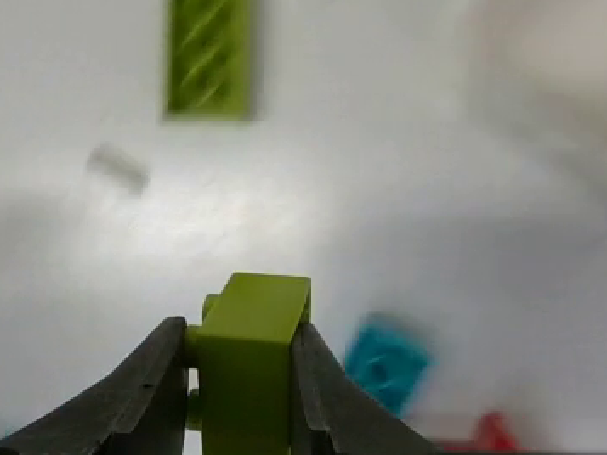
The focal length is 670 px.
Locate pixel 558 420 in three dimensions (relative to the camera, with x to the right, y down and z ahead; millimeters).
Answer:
(106, 80, 279)

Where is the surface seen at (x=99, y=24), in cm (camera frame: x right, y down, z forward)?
(-8.9, -8.8, 28.7)

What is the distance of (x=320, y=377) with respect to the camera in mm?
106

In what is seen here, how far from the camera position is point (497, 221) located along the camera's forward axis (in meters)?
0.28

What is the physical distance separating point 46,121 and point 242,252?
0.10 meters

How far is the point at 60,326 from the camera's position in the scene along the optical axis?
0.30 meters

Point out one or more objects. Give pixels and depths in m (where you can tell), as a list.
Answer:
- small clear scrap (116, 167)
- lime green lego (252, 360): 0.133 m

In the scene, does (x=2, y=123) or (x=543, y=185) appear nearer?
(x=543, y=185)

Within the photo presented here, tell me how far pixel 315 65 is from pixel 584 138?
4.36 inches

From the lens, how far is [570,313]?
27.6 cm

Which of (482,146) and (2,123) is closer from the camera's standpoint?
(482,146)

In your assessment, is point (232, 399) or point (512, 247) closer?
point (232, 399)

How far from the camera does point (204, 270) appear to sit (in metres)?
0.29

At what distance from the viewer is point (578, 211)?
0.893 feet

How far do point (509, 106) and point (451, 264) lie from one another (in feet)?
0.22

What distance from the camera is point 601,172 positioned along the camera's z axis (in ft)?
0.89

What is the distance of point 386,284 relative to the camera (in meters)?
0.28

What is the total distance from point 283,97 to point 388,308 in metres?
0.10
